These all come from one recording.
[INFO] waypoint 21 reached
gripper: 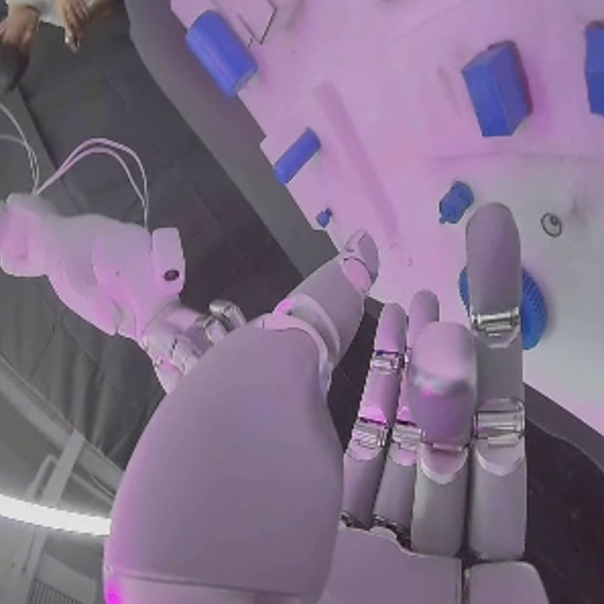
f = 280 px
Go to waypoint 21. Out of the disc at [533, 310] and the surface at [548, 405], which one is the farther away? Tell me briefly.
The surface at [548, 405] is farther.
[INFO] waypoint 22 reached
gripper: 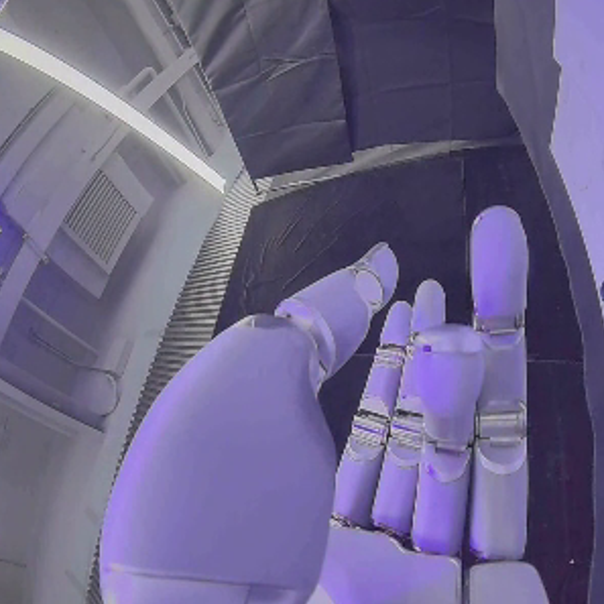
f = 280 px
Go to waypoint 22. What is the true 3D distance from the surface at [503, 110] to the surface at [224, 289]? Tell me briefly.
It comes to 1403 mm.
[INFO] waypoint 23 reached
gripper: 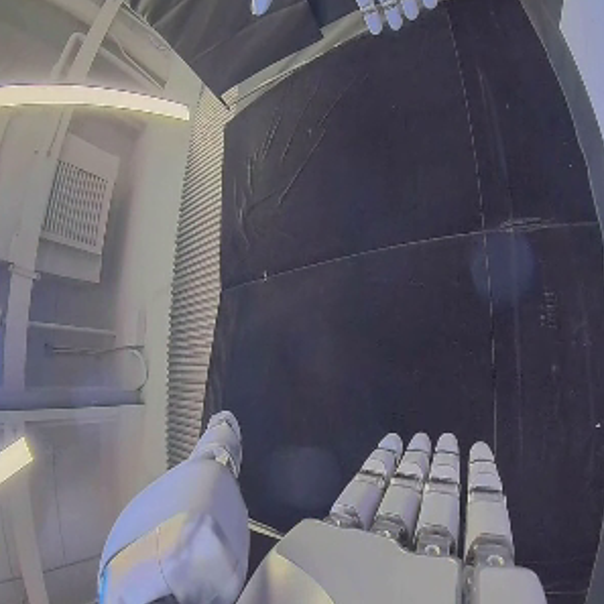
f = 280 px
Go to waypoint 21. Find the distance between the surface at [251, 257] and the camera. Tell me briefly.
1243 mm from the camera.
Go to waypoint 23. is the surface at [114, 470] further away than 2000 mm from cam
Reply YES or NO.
NO
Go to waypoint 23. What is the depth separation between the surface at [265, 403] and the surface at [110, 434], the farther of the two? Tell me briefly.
Approximately 411 mm.
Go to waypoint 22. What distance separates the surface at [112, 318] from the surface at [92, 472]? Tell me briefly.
I get 713 mm.
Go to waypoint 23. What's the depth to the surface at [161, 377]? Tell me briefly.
Looks like 1207 mm.
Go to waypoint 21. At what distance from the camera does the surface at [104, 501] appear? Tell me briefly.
It's roughly 1761 mm from the lens.
